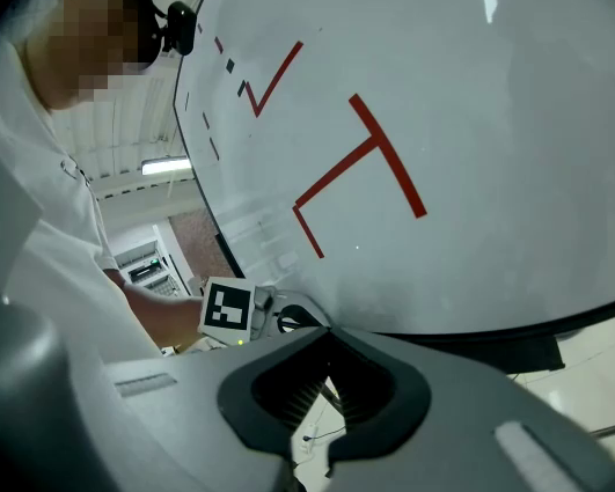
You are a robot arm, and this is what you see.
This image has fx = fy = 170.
Depth-wise, the surface at (187, 178) exceeds the surface at (477, 347) by 2360 millimetres.
The distance from the surface at (404, 83) to the surface at (477, 347) is 253 millimetres.
Between the surface at (227, 212) and the surface at (297, 307), the lens is nearest to the surface at (297, 307).
Looking at the surface at (404, 83) and the surface at (363, 182), what sits nearer the lens is the surface at (404, 83).
In camera coordinates, the surface at (367, 210) has a depth of 163 millimetres.
